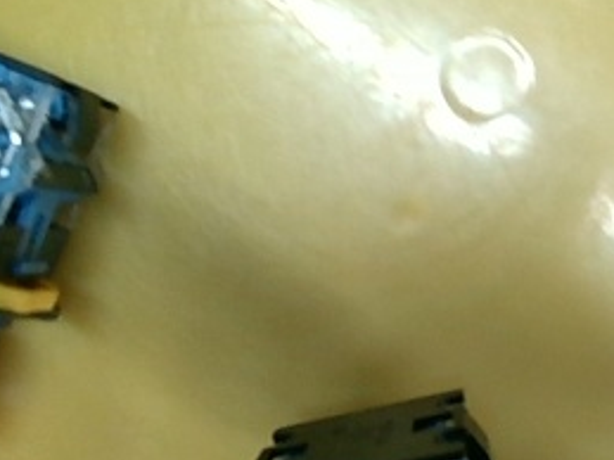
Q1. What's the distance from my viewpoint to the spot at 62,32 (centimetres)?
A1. 17.8

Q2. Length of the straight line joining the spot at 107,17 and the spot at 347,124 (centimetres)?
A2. 4.8

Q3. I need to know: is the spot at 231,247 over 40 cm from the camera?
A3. no

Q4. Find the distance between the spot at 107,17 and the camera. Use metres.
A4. 0.176

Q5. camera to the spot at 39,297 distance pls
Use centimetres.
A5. 16.7

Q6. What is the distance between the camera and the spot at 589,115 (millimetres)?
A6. 162

